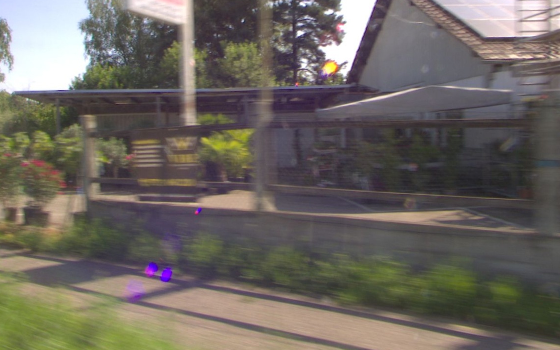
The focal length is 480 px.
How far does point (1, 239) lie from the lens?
7.66 metres

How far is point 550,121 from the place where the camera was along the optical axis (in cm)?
459

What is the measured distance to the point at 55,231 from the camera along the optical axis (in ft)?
26.0

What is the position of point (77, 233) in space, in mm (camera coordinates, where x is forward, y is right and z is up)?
(6987, -2992, -837)

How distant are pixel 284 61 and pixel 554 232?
1193 inches

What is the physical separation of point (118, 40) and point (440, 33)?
3477cm

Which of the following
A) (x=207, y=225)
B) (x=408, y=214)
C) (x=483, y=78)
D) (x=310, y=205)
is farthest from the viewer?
(x=483, y=78)

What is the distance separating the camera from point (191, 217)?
6.55 metres

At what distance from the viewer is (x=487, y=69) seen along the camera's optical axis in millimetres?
15249

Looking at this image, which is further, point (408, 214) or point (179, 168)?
point (408, 214)

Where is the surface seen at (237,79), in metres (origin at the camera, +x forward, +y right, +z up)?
(27.65, -2.51, 5.36)

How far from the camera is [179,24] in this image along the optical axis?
6691mm

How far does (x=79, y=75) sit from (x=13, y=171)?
20.0 metres

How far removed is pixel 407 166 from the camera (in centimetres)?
1243

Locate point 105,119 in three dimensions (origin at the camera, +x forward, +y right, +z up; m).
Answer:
(21.58, -8.00, 2.47)

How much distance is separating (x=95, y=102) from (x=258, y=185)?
662 inches

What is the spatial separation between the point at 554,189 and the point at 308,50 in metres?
29.6

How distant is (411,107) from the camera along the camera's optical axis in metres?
12.3

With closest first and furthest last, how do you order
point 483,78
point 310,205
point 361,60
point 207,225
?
1. point 207,225
2. point 310,205
3. point 483,78
4. point 361,60

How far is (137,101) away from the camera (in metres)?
20.4

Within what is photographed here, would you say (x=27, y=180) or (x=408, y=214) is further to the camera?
(x=408, y=214)

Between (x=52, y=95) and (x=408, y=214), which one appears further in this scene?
(x=52, y=95)

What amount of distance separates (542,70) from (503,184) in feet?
8.84
